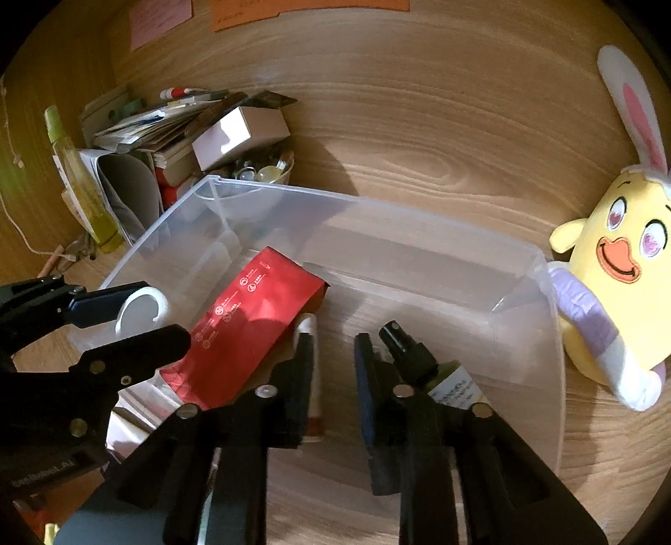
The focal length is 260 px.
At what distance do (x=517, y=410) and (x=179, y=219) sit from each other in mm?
284

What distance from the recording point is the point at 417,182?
23.6 cm

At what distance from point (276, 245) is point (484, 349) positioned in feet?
0.618

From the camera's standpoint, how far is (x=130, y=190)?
0.624 ft

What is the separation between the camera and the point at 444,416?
0.067m

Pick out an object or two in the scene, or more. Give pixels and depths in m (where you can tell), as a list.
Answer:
- red box (252, 327): 0.158 m
- white tube (316, 393)

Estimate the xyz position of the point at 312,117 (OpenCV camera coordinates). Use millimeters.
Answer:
(-18, -162, 225)

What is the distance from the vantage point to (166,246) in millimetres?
158

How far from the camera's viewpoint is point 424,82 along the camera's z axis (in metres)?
0.161

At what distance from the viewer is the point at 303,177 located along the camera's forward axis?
0.922ft

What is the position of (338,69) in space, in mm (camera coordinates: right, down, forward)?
(7, -188, 177)

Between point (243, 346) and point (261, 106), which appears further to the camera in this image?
point (261, 106)

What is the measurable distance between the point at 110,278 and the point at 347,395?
169 mm

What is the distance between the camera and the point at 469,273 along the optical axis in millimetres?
164

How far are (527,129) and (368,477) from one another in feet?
0.940

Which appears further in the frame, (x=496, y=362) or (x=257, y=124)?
(x=257, y=124)

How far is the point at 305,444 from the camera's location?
13.3 cm

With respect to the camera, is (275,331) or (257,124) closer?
(275,331)
